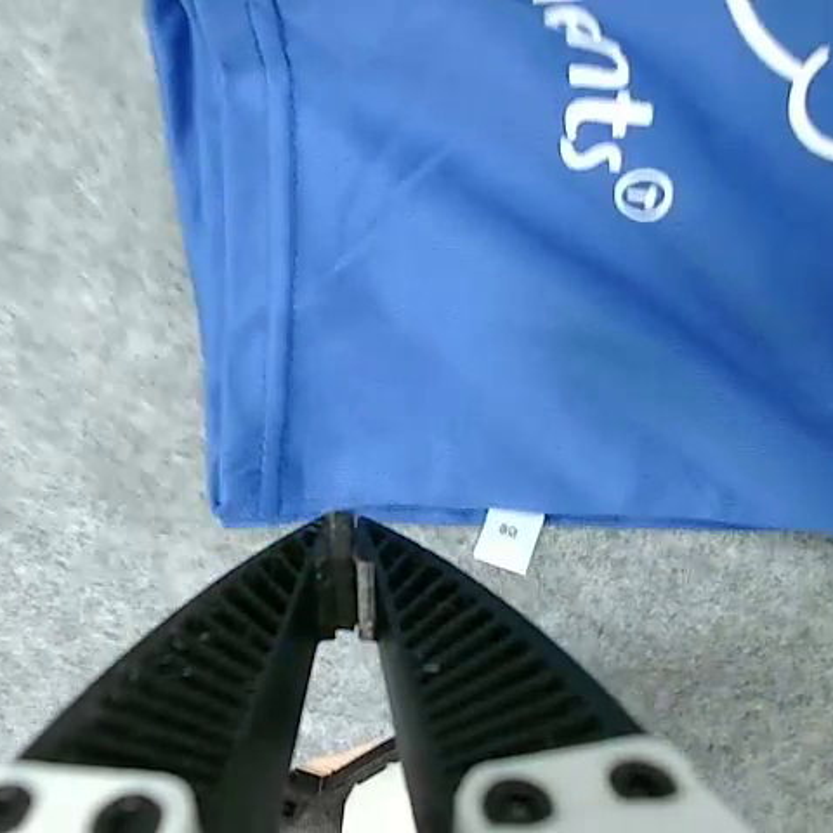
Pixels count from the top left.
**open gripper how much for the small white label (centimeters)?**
My estimate is 1.5 centimeters.

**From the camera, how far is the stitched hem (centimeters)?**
The stitched hem sits about 19.6 centimeters away.

